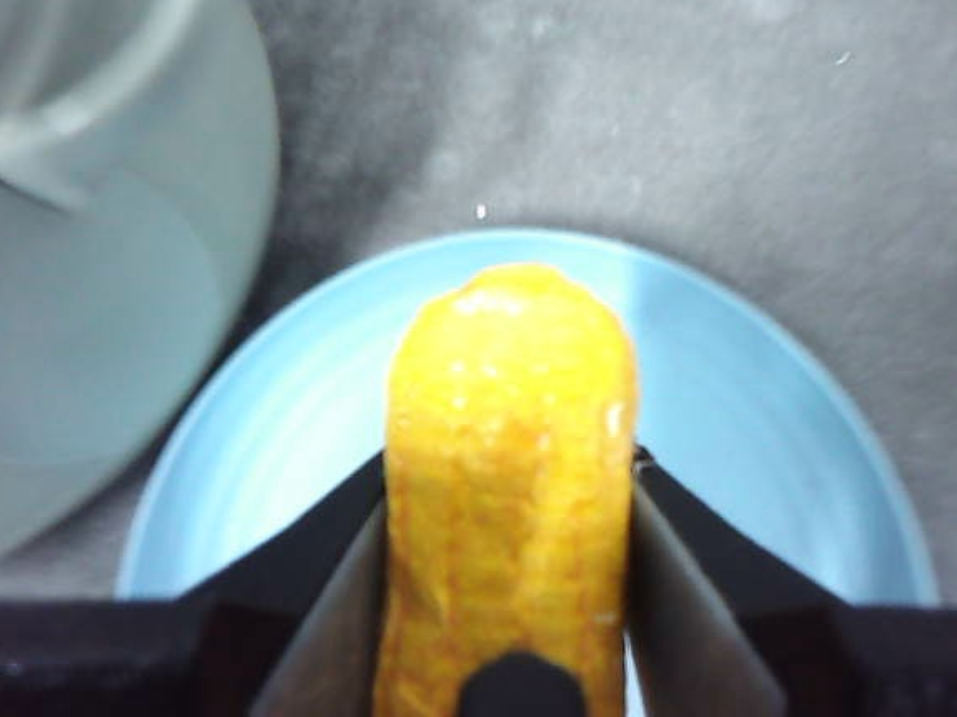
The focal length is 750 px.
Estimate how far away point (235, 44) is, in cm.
19.9
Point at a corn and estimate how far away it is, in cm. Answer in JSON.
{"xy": [513, 380], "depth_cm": 9.5}
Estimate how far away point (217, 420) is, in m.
0.212
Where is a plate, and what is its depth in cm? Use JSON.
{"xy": [746, 418], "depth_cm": 20.4}
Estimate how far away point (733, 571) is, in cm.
8.8
